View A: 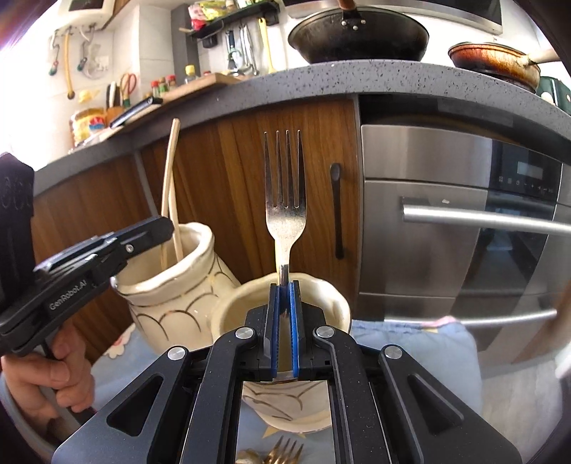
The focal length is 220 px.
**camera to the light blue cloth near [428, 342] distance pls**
Somewhere near 18 centimetres.

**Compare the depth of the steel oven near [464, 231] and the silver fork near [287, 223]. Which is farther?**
The steel oven is the farther one.

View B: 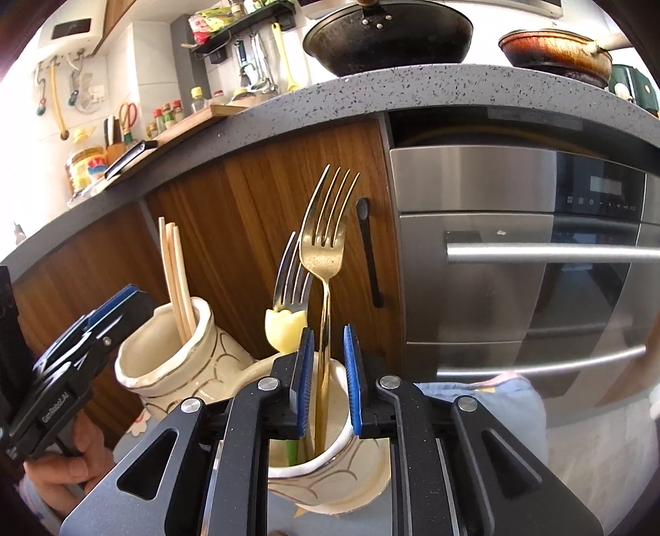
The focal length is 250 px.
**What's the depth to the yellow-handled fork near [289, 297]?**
It's roughly 14 centimetres from the lens.

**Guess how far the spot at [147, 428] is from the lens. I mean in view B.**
Roughly 22 centimetres.

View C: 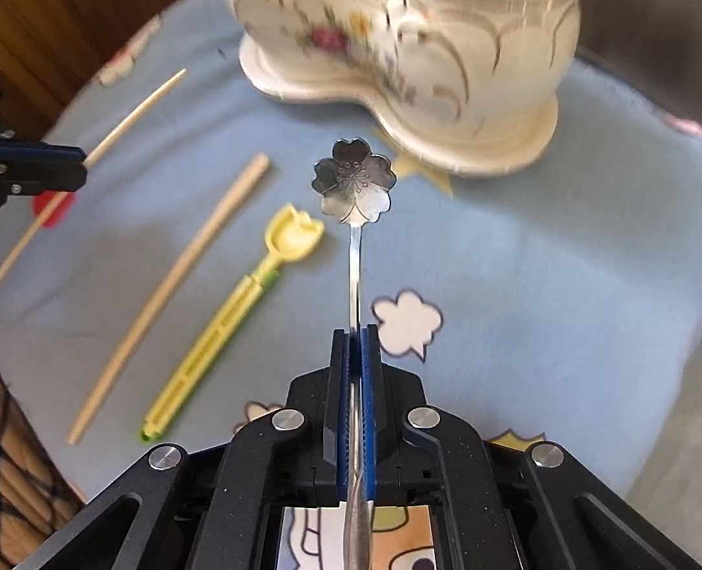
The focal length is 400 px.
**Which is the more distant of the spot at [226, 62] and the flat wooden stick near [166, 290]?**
It would be the spot at [226, 62].

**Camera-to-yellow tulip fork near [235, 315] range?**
Depth: 18 centimetres.

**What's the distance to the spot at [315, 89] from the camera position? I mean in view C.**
Somewhere near 19 centimetres.

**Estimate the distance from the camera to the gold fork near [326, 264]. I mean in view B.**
It's about 14 centimetres away.

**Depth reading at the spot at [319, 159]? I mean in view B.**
The depth is 28 centimetres.

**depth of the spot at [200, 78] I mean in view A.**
23 centimetres from the camera.

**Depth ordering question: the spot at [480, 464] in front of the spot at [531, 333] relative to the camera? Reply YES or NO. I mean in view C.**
YES

